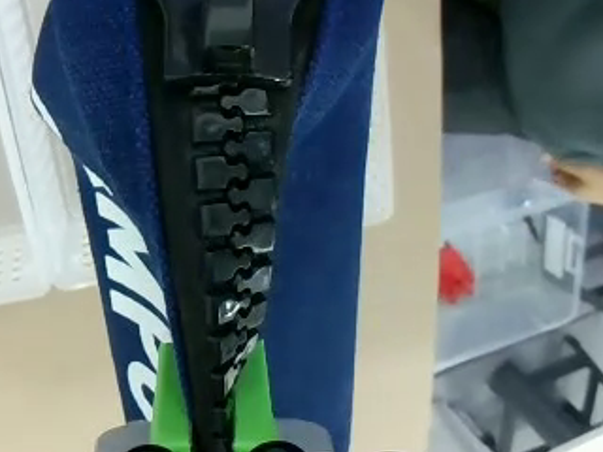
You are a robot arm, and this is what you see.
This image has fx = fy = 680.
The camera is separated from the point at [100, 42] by 10 cm.
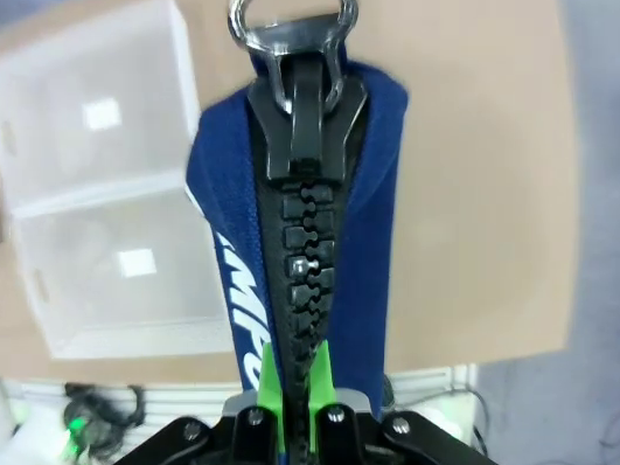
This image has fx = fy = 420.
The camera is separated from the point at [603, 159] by 135 cm.
